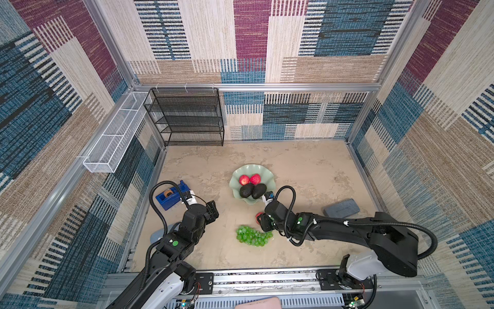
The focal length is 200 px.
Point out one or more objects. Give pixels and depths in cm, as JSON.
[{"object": "black mesh shelf rack", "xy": [184, 116], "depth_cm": 113.2}]
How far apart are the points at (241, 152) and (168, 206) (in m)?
0.494
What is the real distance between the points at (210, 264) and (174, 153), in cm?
68.4
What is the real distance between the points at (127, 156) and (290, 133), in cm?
91.0
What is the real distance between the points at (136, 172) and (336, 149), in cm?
112.8
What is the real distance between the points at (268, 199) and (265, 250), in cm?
23.4
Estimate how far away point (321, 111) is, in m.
1.121
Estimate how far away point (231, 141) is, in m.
1.269
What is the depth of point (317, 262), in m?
0.800
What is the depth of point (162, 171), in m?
1.107
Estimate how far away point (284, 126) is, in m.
1.203
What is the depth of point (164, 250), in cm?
53.7
